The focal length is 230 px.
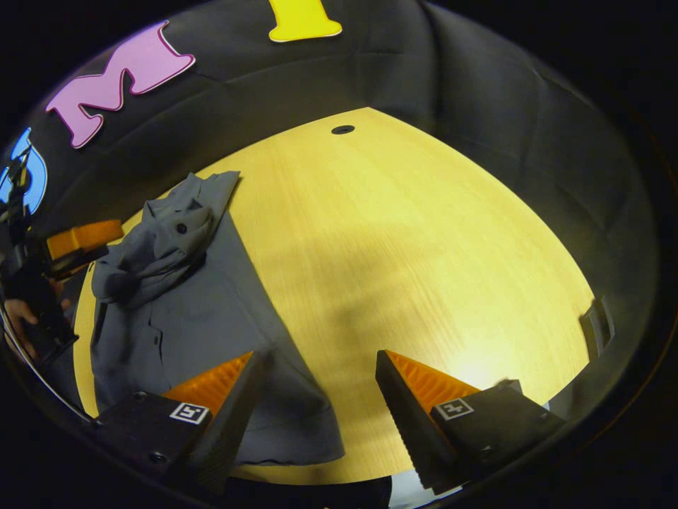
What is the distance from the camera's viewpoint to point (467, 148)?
453 millimetres

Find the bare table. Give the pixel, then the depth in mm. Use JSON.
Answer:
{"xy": [425, 248], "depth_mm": 224}

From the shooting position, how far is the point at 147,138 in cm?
31.0

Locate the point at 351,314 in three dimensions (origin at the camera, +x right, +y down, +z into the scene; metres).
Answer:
(0.012, 0.062, 0.201)

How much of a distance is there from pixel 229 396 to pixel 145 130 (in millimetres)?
584

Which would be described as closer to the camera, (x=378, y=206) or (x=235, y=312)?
(x=235, y=312)

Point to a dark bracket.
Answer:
(598,324)

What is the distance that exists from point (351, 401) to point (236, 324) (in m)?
0.148

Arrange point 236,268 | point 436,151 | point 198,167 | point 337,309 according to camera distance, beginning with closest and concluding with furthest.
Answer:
point 337,309 < point 236,268 < point 436,151 < point 198,167

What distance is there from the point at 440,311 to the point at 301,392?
14.6 cm

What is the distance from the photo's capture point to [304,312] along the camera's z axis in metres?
0.213

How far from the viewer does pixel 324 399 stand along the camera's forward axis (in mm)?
154

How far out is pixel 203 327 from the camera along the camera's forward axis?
0.712ft

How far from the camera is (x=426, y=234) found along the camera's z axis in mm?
233

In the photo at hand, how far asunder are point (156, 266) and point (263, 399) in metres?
0.231

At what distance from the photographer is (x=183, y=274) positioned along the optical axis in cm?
27.6

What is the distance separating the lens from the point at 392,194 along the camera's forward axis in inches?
11.08

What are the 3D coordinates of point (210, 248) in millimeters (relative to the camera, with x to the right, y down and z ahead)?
(-184, -11, 288)

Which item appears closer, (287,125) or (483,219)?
(483,219)
